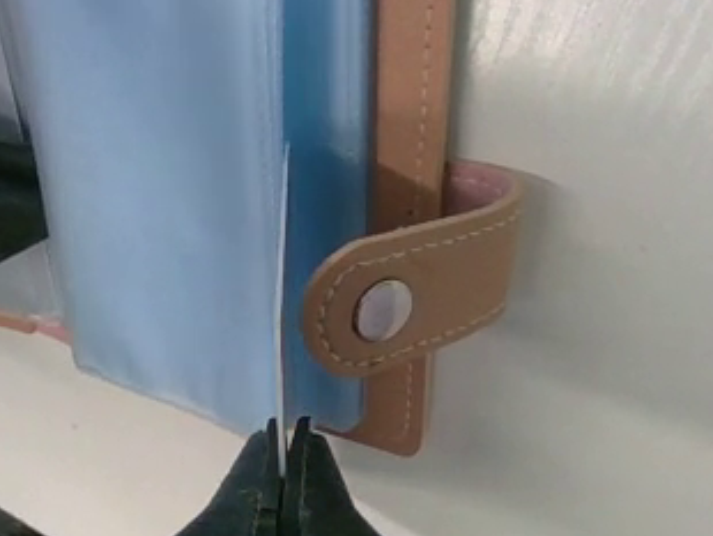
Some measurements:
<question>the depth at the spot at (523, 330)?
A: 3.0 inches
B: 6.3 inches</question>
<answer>B: 6.3 inches</answer>
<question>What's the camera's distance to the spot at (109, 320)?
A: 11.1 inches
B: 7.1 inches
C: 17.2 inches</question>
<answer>B: 7.1 inches</answer>
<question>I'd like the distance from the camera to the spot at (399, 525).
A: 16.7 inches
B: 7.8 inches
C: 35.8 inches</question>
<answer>B: 7.8 inches</answer>
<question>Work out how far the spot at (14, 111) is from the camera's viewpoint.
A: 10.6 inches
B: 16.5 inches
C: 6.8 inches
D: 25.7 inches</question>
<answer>C: 6.8 inches</answer>
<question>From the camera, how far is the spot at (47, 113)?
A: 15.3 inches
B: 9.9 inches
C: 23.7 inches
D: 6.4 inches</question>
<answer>D: 6.4 inches</answer>
